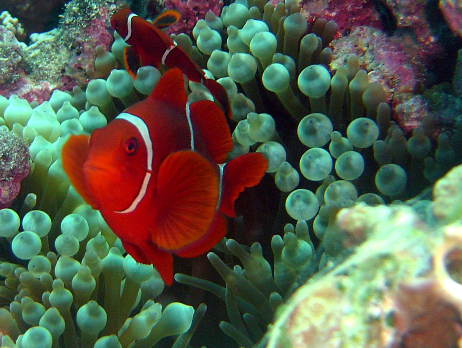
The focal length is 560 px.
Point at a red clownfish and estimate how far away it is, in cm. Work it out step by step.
Pixel: (163, 175)
Opposite edges: (96, 129), (226, 227)
Span in pixels = √((226 − 96)² + (227 − 129)²) = 163 px
True span ≈ 8.0 cm
Depth = focal length × true span ÷ span in pixels = 560 × 8.0 ÷ 163 = 27.5 cm
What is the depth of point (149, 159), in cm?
27.0
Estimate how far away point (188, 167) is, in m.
0.266
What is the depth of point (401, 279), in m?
0.196
